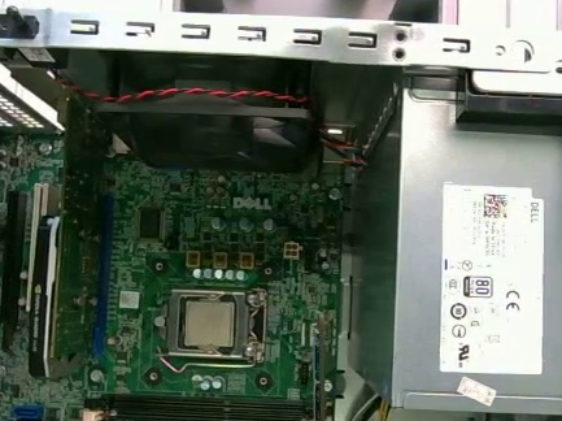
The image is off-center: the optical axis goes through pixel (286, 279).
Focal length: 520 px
Prompt: Give the position of the CPU socket in the camera frame (x right, y up, z backward), in inches.
Response: [-2.0, -1.2, -13.6]

